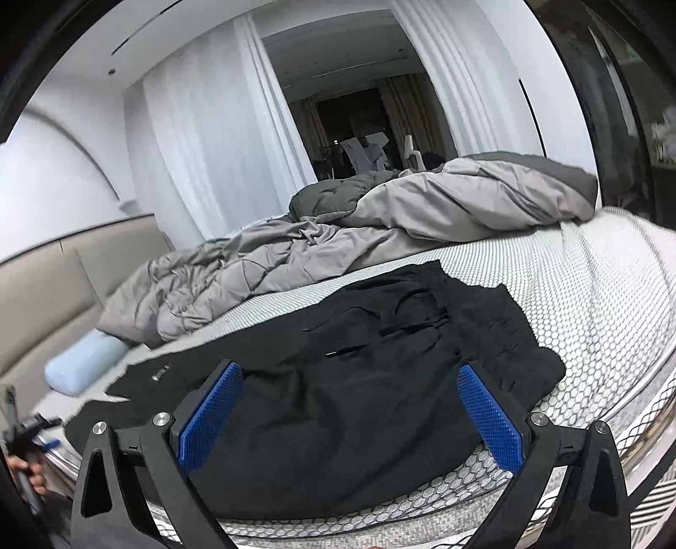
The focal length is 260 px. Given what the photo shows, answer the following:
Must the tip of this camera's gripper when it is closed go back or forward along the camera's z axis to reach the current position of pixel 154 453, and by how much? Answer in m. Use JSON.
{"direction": "back", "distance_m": 0.081}

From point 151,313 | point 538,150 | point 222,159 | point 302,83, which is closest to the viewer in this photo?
point 151,313

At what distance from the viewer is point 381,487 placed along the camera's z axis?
0.446 feet

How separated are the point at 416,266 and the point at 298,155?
1.797m

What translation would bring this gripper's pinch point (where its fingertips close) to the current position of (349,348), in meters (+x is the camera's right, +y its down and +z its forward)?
(0.007, 0.040, 0.207)

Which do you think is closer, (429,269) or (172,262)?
(429,269)

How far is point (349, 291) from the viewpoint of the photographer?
577mm

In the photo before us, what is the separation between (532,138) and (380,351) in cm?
215.4

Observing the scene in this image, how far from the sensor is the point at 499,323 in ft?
0.752

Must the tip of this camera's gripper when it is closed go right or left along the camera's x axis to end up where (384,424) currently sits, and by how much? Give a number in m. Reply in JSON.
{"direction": "right", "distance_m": 0.031}

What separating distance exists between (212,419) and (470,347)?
22.3 cm

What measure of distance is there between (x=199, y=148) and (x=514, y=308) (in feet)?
8.296

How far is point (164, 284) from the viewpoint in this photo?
3.087ft

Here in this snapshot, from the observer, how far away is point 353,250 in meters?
0.725

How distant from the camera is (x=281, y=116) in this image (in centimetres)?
174.8

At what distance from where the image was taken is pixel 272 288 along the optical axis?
836 mm

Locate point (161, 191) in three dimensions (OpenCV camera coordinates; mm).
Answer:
(-1742, -939, 1941)

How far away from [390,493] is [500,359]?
0.458 feet

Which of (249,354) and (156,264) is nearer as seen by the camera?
(249,354)

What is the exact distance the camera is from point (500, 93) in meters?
1.301

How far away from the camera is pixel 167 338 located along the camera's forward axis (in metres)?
0.772

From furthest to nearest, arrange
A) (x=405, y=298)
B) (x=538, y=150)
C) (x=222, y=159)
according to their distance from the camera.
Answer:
(x=222, y=159)
(x=538, y=150)
(x=405, y=298)

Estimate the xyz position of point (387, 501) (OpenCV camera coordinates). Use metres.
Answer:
(0.029, 0.142, 0.132)

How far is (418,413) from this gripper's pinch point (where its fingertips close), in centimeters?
9.0

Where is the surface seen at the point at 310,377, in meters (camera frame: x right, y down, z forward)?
(-0.039, 0.104, 0.298)

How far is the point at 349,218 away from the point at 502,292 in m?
0.583

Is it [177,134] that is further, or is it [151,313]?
[177,134]
